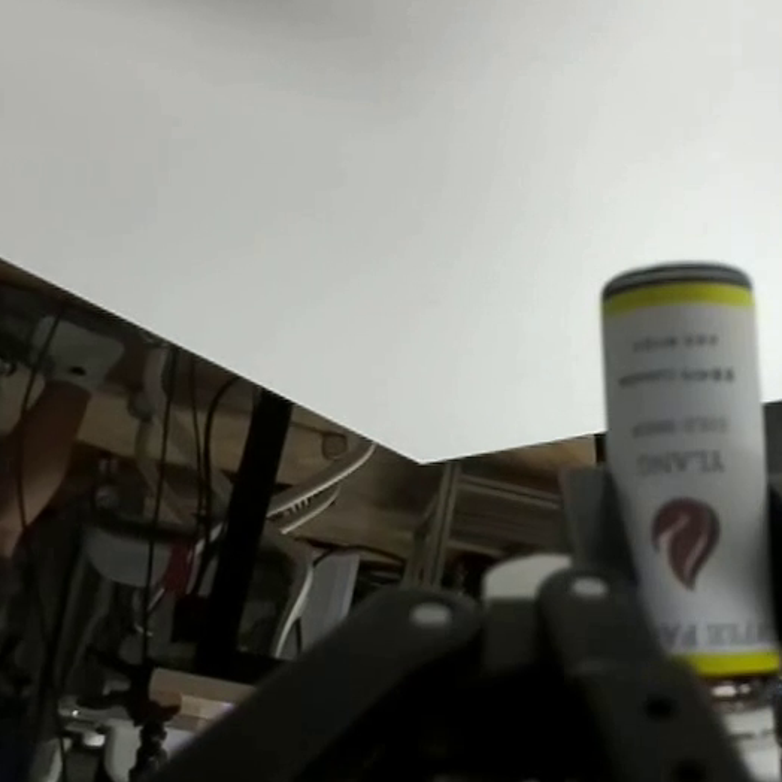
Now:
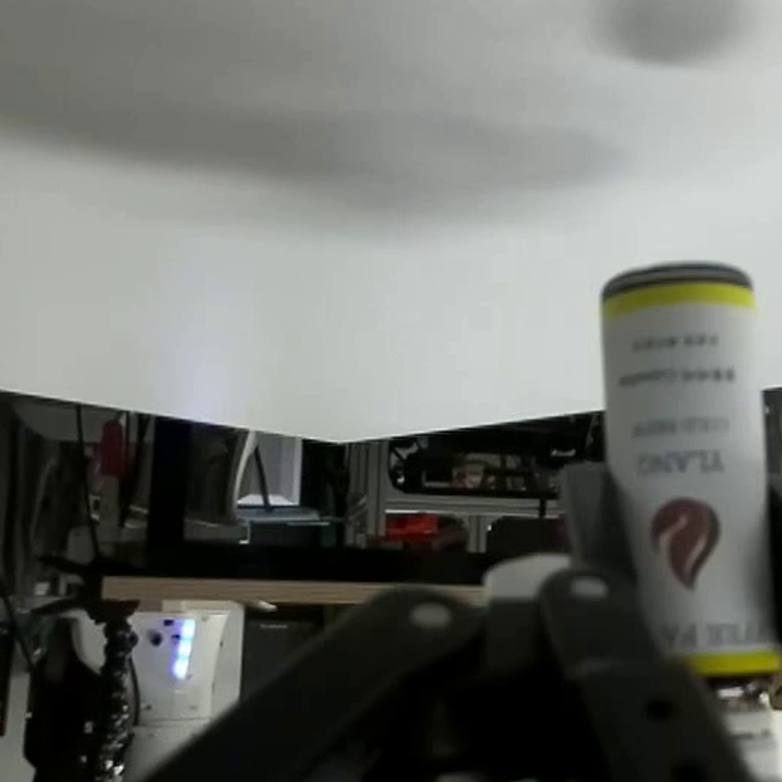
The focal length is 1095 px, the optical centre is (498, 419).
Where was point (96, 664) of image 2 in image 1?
[124, 773]
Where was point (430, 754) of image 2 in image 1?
on the gripper
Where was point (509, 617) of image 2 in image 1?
on the gripper
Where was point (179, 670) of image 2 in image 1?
out of view
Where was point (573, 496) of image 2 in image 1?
on the gripper
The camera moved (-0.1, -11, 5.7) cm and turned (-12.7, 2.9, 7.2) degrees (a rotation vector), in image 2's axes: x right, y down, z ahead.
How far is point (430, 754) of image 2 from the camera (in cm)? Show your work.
In image 1: it moves with the camera, so can't triangulate
Depth by eye ≈ 11.8 cm
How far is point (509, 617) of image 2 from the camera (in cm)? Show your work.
In image 1: it moves with the camera, so can't triangulate
Depth by eye ≈ 12.8 cm
